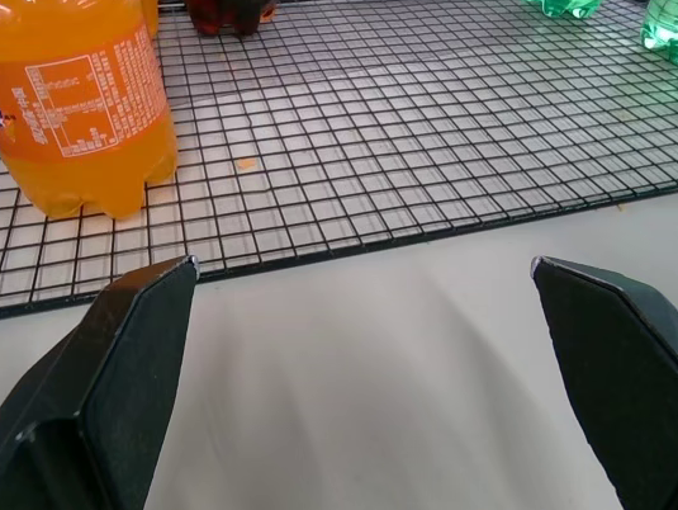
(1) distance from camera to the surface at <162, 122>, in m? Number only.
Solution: 0.198
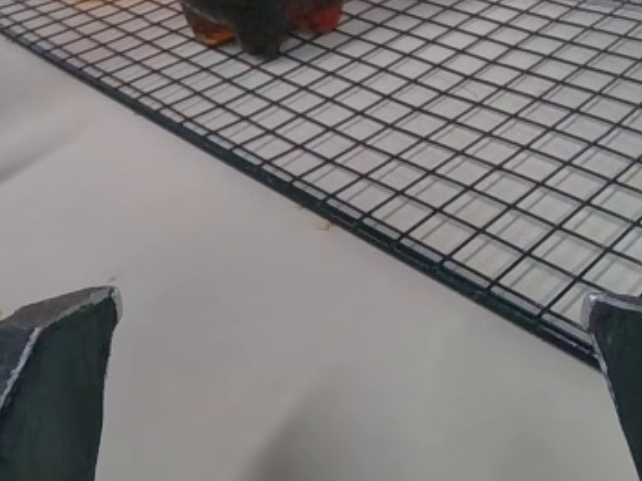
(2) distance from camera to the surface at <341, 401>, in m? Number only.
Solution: 0.147
